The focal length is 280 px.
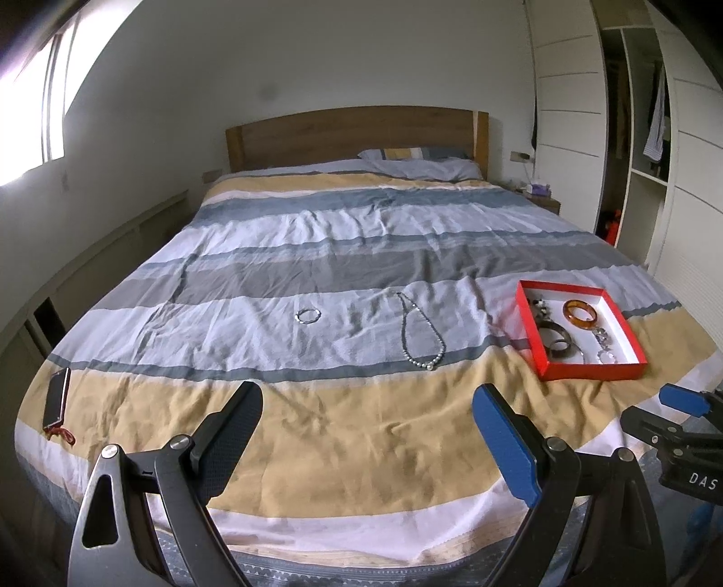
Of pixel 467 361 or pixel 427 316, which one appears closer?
pixel 467 361

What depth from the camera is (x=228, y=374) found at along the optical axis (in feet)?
1.12

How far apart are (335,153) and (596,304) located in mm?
1731

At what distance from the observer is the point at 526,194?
5.496 ft

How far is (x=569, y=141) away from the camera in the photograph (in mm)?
1275

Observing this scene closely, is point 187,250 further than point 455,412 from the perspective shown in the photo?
Yes

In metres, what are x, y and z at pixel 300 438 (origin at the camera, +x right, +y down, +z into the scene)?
(-0.070, 0.138, 0.264)

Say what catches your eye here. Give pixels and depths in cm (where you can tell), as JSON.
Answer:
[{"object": "small silver bracelet", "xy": [308, 315]}, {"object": "red tray", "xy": [592, 373], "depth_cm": 28.5}, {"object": "nightstand", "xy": [540, 199], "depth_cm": 160.3}, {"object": "wooden headboard", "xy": [357, 131], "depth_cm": 158.1}, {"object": "pearl necklace", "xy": [423, 332]}, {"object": "phone", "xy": [57, 398]}]

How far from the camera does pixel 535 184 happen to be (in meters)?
1.64

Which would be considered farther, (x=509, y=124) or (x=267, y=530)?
(x=509, y=124)

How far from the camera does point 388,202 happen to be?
1050mm

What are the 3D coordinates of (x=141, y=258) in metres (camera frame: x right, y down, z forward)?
(-1.383, -0.305, 1.274)

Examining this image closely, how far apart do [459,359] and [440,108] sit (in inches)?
74.15

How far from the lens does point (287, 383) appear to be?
0.33 m

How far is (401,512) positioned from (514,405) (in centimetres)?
17.8

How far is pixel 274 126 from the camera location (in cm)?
151.2

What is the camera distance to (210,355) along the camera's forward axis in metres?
0.37

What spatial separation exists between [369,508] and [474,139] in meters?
2.12
